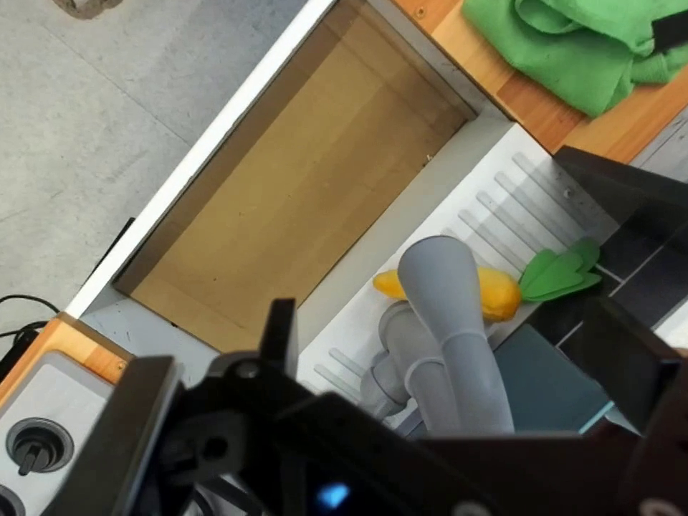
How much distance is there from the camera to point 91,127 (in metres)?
0.909

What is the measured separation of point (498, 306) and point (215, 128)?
235 millimetres

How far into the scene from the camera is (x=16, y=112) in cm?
89.6

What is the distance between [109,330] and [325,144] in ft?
0.768

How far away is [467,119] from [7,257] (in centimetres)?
89.9

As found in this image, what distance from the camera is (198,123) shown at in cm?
90.9

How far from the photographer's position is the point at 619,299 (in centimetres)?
34.0

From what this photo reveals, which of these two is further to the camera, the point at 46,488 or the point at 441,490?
the point at 46,488

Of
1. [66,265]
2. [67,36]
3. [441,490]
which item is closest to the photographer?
[441,490]

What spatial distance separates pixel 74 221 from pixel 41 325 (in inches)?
8.83

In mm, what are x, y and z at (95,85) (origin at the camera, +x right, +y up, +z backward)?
(-414, 288, -887)

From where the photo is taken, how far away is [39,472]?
1.336ft

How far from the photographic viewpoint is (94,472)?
84 mm

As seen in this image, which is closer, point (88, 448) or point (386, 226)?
point (88, 448)

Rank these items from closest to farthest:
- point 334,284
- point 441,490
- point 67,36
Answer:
point 441,490, point 334,284, point 67,36

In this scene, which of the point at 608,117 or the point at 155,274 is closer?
the point at 608,117

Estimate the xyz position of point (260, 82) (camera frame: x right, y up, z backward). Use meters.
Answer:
(-0.058, 0.122, -0.368)

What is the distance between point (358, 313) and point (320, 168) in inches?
5.50

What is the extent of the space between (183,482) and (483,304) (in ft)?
0.939

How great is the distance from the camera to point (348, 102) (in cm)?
44.7

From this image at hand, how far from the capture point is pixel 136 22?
859 millimetres

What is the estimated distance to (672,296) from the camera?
0.307 meters

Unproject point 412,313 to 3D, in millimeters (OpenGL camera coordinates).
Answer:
(49, -40, -376)
